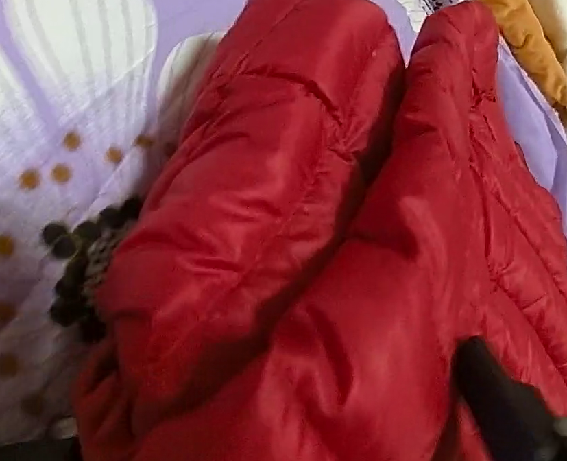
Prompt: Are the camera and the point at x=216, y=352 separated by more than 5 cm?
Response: yes

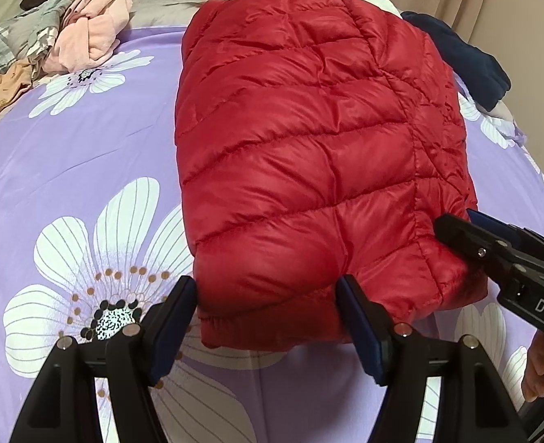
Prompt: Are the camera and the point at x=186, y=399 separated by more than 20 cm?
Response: no

